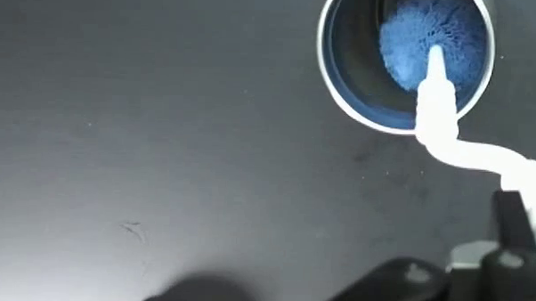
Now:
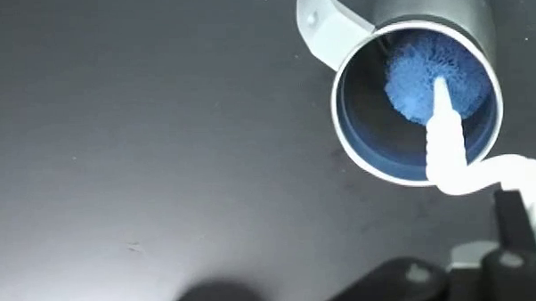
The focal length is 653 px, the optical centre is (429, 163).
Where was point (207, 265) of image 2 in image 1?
[199, 258]
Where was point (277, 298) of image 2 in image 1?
[268, 295]
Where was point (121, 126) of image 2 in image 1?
[139, 98]
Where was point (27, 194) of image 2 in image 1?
[28, 156]
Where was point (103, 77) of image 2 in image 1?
[131, 44]
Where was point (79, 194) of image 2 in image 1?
[82, 163]
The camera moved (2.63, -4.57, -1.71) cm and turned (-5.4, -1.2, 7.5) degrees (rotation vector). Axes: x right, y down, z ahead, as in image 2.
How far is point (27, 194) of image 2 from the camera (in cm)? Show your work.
In image 1: (28, 156)
Lens distortion: small
With the camera's turn undone = (28, 156) rotated by (5.4, 1.2, -7.5) degrees = (44, 146)
Parallax in y = 146 − 194 = -48 px
Pixels from centre = 146 − 163 = -17 px
Depth = (focal length × move down − pixels from centre × move ahead) / parallax = (653 × (-4.57) − (-17) × (-1.71)) / (-48) = (-2984.21 − 29.07) / (-48) = -3013.28 / (-48) = 62.8 cm
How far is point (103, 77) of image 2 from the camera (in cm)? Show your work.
In image 1: (131, 44)
Lens distortion: small
With the camera's turn undone = (131, 44) rotated by (5.4, 1.2, -7.5) degrees = (125, 21)
Parallax in y = 21 − 77 = -56 px
Pixels from centre = 21 − 163 = -142 px
Depth = (focal length × move down − pixels from centre × move ahead) / parallax = (653 × (-4.57) − (-142) × (-1.71)) / (-56) = (-2984.21 − 242.82) / (-56) = -3227.03 / (-56) = 57.6 cm
